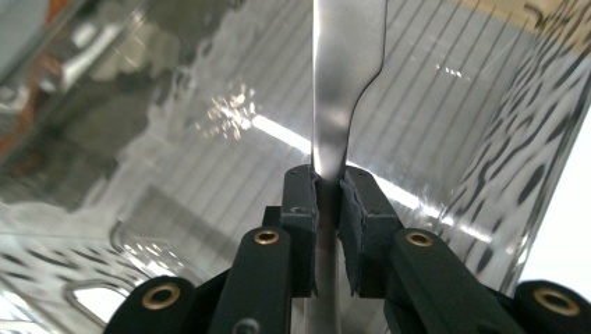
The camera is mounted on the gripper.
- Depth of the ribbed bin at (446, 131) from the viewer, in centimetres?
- The ribbed bin at (446, 131) sits about 16.9 cm away.
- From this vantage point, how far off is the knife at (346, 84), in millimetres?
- Estimated at 88 mm.
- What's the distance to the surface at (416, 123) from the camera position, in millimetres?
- Its depth is about 172 mm.
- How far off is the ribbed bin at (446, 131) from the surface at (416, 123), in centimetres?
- It's about 1.7 cm.
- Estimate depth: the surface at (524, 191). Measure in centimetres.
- The surface at (524, 191) sits about 10.0 cm away.
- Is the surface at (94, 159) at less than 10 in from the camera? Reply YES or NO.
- YES.
